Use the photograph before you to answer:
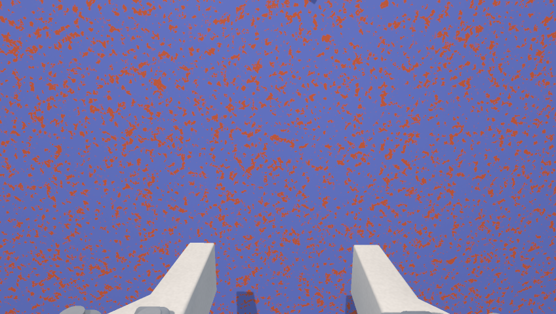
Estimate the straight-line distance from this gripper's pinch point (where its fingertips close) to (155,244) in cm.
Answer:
7.2

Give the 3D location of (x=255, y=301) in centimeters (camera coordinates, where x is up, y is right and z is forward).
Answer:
(-6.8, -1.1, 15.1)

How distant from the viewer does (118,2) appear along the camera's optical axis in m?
0.119

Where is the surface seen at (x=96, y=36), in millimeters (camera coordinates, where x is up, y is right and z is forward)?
(46, -69, 121)

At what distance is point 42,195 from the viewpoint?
135mm

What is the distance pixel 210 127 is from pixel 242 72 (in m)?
0.026

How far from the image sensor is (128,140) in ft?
0.429

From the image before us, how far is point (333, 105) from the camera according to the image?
0.131m

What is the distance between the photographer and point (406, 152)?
0.447ft

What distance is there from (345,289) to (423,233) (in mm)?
45

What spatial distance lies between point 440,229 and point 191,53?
133 mm

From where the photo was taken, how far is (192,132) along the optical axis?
131 millimetres

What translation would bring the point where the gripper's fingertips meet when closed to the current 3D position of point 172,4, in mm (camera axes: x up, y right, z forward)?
(92, -41, 22)

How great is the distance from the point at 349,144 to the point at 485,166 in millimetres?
61

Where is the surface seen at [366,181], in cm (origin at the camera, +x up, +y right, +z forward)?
(-1.1, 3.9, 13.9)

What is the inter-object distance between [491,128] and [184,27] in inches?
5.21

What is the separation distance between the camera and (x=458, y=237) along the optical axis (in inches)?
5.78

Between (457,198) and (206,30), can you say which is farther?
(457,198)

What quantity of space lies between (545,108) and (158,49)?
0.160 m

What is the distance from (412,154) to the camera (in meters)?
0.137

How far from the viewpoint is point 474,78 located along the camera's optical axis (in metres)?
0.130

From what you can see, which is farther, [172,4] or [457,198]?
[457,198]

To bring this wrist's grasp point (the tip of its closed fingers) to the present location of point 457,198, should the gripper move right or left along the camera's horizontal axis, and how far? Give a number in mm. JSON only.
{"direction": "right", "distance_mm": 78}
